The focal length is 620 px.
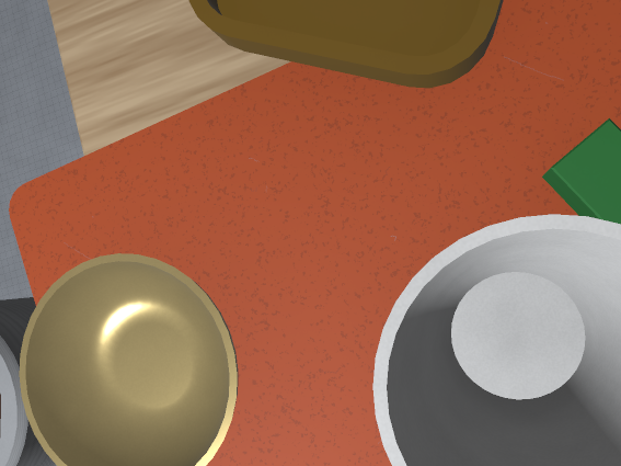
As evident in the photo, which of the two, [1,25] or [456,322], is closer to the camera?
[456,322]

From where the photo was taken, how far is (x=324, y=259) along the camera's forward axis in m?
0.248

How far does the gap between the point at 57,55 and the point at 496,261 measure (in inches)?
53.31

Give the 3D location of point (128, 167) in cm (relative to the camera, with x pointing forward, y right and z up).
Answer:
(27.1, -7.9, 2.9)

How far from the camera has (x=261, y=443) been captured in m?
0.252

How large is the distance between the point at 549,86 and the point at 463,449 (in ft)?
0.447

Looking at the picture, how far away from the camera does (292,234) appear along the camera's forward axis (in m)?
0.252

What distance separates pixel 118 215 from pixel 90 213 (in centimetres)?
1.4

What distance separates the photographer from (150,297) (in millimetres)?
260

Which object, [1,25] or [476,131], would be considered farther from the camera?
[1,25]

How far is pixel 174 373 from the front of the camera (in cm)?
25.8

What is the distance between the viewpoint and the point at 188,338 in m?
0.257

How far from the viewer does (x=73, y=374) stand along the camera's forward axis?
26.3 centimetres

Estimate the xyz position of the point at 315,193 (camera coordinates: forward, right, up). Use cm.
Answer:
(25.0, 0.2, 1.6)

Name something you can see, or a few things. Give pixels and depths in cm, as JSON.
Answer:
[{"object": "block", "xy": [606, 179], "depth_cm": 20.1}, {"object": "bowl", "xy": [128, 376], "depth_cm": 26.3}, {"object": "cup", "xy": [524, 368], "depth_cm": 22.5}]

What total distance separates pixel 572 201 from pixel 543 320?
4.4cm

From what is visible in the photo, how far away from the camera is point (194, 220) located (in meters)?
0.263
